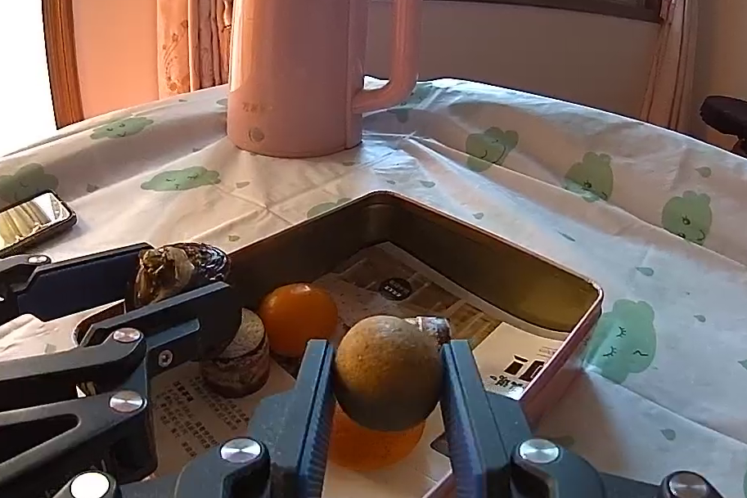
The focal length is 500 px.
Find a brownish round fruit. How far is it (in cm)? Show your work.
Location: (388, 363)
Opposite edges: (388, 316), (388, 431)
Apparent size = 431 - 316 = 115 px
True size: about 2.6 cm
Distance = focal length * true size / apparent size = 500 * 2.6 / 115 = 11.3 cm
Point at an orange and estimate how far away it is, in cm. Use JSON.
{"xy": [297, 316], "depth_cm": 22.3}
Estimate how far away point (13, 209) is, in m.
0.332
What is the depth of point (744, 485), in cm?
16.0
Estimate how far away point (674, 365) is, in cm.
23.2
